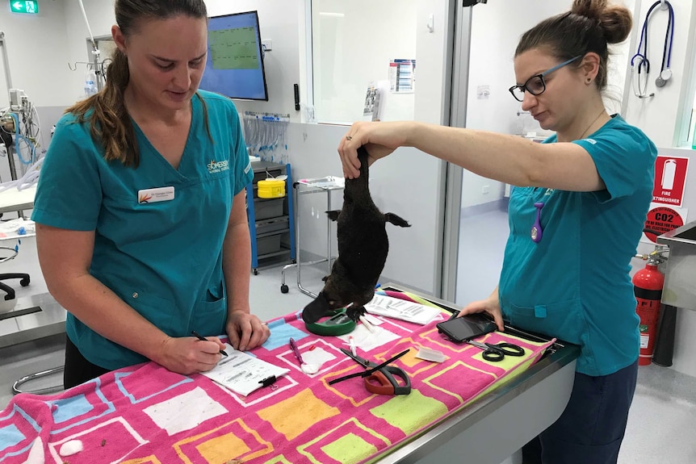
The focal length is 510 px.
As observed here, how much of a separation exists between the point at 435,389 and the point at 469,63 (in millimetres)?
2574

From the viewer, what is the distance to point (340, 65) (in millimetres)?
4176

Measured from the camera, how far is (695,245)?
5.91 ft

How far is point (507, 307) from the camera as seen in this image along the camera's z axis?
55.4 inches

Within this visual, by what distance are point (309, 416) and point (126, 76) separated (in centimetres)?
85

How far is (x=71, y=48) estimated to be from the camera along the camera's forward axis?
805 cm

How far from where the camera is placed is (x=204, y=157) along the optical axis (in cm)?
126

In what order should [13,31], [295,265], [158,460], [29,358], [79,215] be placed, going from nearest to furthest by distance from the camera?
[158,460]
[79,215]
[29,358]
[295,265]
[13,31]

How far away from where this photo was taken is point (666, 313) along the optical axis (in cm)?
271

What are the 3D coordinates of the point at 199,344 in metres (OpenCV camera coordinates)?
(-0.35, 0.26, 1.20)

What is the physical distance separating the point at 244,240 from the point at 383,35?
9.23 feet

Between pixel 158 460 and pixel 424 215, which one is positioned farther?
pixel 424 215

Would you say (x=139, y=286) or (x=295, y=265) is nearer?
(x=139, y=286)

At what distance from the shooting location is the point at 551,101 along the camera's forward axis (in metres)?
1.17

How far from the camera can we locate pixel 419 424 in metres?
0.99

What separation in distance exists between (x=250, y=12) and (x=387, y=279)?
8.27 ft

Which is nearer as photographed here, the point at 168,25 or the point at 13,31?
the point at 168,25

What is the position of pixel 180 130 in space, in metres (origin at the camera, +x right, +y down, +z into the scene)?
(-0.40, -0.25, 1.24)

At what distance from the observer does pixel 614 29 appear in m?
1.16

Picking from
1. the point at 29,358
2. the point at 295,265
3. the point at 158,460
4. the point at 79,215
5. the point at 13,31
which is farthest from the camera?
the point at 13,31

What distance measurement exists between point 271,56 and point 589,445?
419 cm

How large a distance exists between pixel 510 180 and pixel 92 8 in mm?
8011

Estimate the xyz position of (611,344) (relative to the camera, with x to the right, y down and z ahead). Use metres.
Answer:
(0.64, 0.28, 1.25)
